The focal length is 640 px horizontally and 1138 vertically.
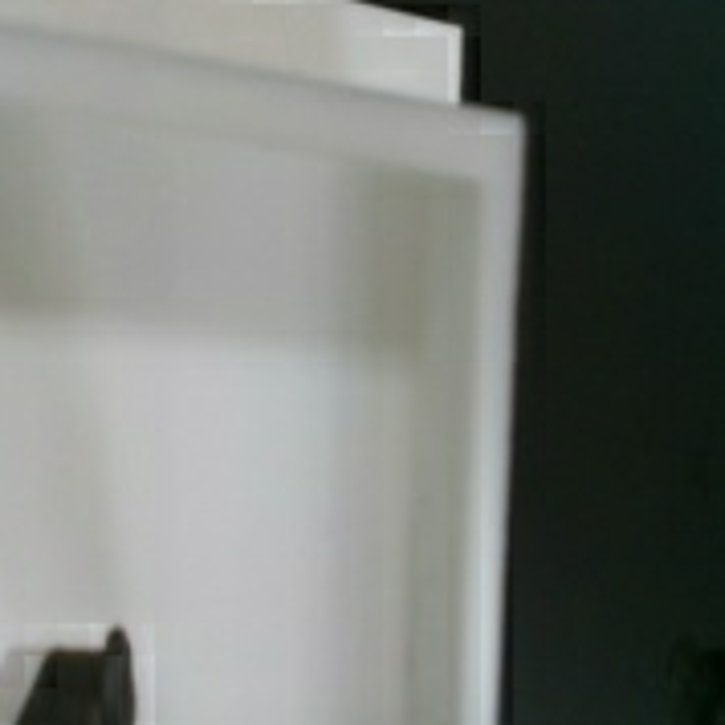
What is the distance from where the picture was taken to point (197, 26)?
0.152m

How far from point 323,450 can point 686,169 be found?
126mm

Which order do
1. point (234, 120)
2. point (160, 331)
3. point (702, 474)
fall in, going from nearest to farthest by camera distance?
point (234, 120) → point (160, 331) → point (702, 474)

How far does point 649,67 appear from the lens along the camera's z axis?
202mm

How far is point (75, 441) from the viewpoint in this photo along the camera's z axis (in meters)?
0.181

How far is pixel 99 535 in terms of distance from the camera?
0.603ft

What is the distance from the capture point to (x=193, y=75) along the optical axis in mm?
153

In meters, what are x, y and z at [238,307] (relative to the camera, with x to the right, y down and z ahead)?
(-0.036, -0.009, 0.186)

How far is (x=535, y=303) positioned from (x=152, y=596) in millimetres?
126

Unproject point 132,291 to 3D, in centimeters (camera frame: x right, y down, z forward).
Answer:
(-6.5, -1.1, 18.1)

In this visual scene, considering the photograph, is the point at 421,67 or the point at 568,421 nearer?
the point at 421,67

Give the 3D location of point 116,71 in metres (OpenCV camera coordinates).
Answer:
(-0.058, -0.038, 0.150)

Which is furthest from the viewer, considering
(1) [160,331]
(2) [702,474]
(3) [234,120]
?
(2) [702,474]

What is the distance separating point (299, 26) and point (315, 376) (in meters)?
0.060

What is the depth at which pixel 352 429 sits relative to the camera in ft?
0.638

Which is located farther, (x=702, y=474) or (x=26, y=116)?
(x=702, y=474)

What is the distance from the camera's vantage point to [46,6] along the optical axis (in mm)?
145

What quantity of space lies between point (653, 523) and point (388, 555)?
90 mm

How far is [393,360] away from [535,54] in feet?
0.222

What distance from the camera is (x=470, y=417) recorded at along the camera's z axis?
19.5 cm

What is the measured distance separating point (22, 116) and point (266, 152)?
0.064 m

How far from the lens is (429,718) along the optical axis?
8.01 inches
